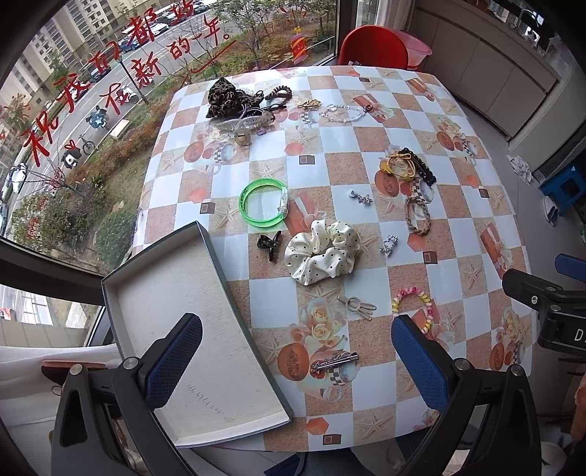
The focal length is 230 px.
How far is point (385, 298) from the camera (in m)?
0.29
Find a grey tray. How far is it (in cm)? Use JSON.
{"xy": [175, 292], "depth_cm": 29.4}
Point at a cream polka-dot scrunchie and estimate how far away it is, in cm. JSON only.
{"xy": [322, 257], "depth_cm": 27.3}
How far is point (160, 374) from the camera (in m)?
0.06
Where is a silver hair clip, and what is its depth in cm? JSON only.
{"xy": [334, 361], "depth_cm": 26.4}
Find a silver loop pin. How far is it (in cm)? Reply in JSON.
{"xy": [357, 303], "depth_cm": 28.5}
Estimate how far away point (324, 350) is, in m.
0.27
